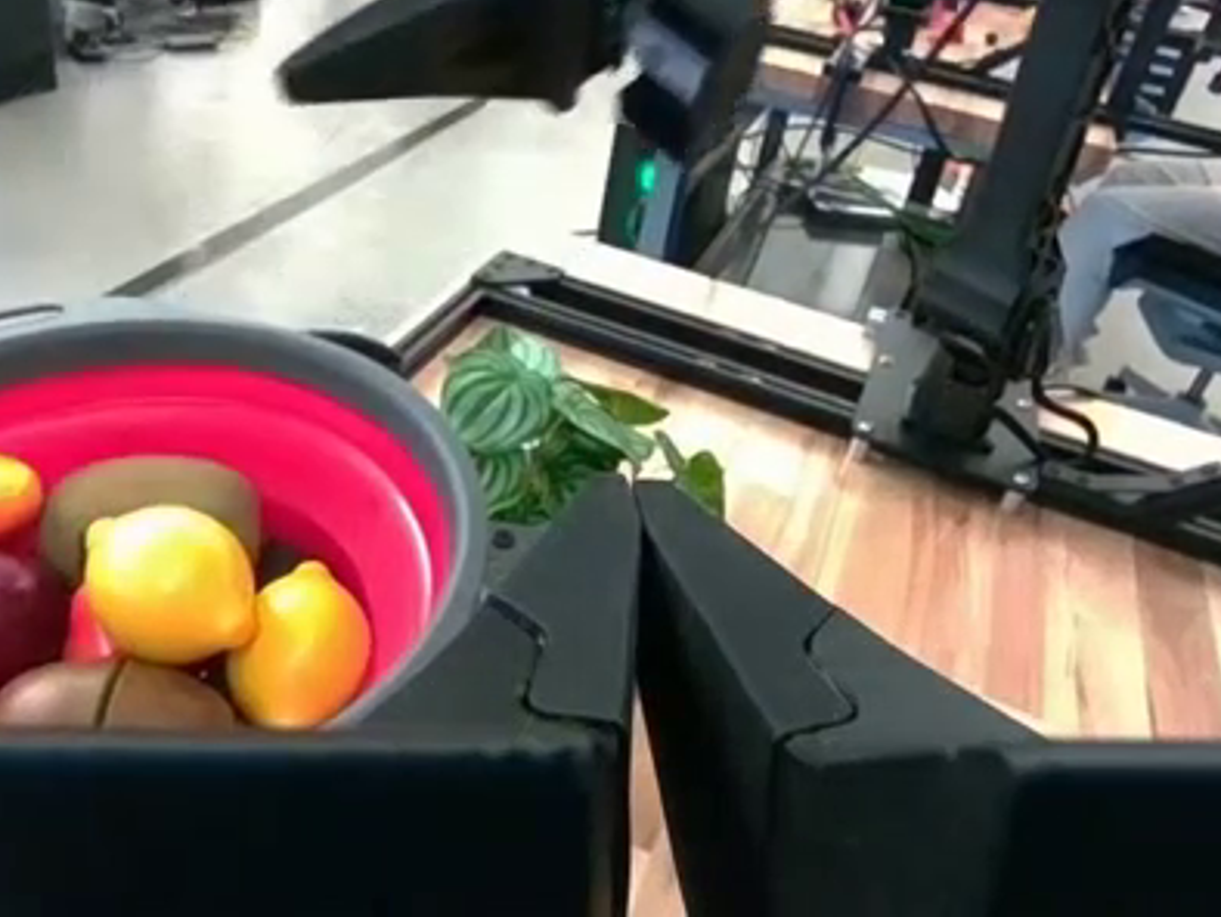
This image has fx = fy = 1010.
> Ignoring the half of the frame that the smooth yellow plastic lemon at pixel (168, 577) is in, which half remains to look at, right or left?
right
> To tow the smooth yellow plastic lemon toward the nearer side edge of the picture, do you pull it right?
no
